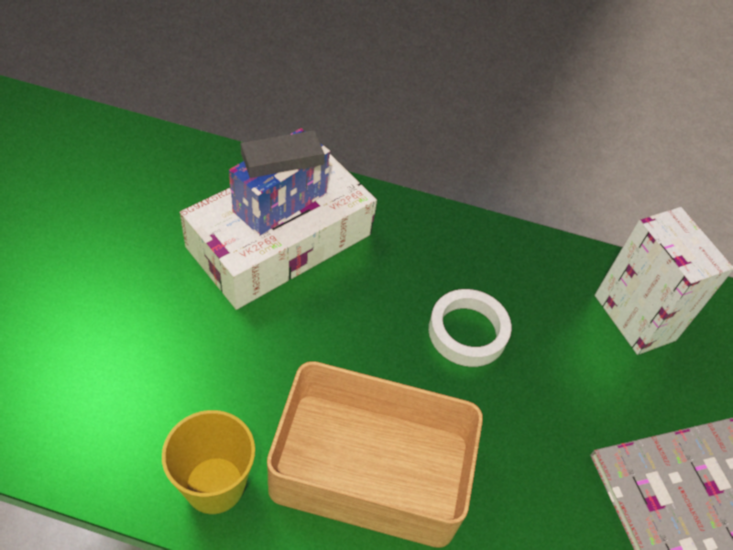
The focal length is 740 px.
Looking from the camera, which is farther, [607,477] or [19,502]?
[607,477]

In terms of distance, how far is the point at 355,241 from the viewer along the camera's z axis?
40.90 inches

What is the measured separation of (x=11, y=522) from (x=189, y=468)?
3.328 feet

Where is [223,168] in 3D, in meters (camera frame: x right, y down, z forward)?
(-0.213, -0.158, 1.103)

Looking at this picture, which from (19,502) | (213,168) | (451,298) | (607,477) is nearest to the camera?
(19,502)

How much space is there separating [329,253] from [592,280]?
37.0 centimetres

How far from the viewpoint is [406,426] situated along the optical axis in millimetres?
878

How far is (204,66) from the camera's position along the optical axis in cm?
254.4

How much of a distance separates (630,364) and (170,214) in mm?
653

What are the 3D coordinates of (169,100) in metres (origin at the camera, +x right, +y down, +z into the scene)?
(-0.641, -0.570, 2.426)

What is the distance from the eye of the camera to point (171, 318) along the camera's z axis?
3.083 ft

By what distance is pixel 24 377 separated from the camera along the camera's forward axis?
87.3 centimetres

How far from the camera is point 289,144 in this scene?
90.3cm

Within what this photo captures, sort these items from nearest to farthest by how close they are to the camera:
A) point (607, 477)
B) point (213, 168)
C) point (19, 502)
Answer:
point (19, 502) < point (607, 477) < point (213, 168)

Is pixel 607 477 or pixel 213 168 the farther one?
pixel 213 168

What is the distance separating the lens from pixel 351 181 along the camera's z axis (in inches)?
39.83

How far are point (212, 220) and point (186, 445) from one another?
11.70 inches

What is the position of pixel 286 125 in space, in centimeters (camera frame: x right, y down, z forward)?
(-26.0, -48.5, 240.8)

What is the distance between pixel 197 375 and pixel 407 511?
1.021 feet

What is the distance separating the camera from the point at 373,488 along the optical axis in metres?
0.829

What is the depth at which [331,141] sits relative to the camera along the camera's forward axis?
2.381m

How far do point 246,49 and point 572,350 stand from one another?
1.999 m
